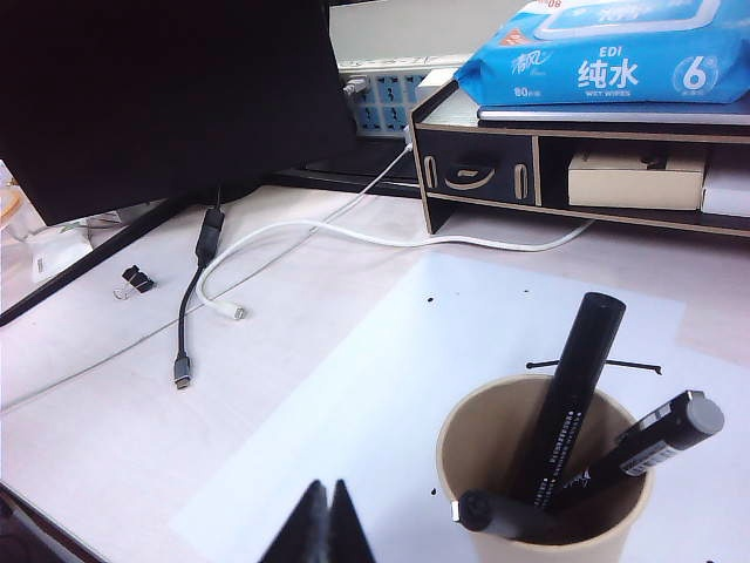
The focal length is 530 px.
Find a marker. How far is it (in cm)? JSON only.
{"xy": [688, 419], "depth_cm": 15.0}
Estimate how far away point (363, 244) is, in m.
0.523
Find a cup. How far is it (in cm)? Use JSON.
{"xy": [485, 434], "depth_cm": 23.0}
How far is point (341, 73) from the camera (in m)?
0.703
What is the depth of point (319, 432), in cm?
34.5
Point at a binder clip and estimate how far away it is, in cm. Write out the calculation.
Position in the image: (138, 282)
Edge pixels: (119, 298), (144, 273)
Span in pixels = √((144 - 119)² + (298 - 273)²) = 35 px
True span ≈ 3.7 cm
Depth = focal length × true span / span in pixels = 530 × 3.7 / 35 = 56.0 cm
